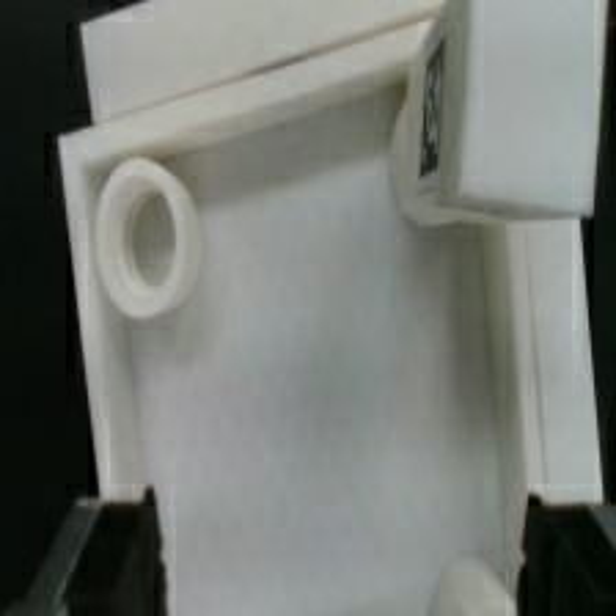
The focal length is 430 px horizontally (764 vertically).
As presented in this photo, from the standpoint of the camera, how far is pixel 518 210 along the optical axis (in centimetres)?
9.5

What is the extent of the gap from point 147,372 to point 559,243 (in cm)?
16.7

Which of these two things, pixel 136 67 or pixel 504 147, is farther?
pixel 136 67

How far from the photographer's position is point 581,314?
0.530ft

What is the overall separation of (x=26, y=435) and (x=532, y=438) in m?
0.208

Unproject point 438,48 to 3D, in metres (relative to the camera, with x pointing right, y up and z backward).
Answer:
(0.034, 0.039, -0.118)

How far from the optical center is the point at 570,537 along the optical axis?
7.4 centimetres

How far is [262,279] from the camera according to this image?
18.7cm

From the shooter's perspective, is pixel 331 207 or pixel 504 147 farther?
pixel 331 207

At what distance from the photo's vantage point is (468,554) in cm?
19.1

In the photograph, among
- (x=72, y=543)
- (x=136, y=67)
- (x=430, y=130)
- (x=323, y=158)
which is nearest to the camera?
(x=72, y=543)

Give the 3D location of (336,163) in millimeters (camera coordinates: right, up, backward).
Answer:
(10, 34, -185)

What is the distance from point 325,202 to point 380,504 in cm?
7.8

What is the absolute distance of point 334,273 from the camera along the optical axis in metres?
0.187

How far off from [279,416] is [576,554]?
0.131m

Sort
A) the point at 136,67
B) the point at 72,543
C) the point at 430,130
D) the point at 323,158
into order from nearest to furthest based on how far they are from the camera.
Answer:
the point at 72,543 < the point at 430,130 < the point at 136,67 < the point at 323,158

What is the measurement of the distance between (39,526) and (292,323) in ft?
0.400

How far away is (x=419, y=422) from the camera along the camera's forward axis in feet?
0.624

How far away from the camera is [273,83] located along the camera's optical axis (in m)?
0.161

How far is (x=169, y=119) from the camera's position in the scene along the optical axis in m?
0.162

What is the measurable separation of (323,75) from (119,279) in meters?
0.088

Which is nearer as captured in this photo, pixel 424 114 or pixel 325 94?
pixel 424 114

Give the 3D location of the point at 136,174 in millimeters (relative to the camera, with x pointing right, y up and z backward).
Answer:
(-65, 27, -161)
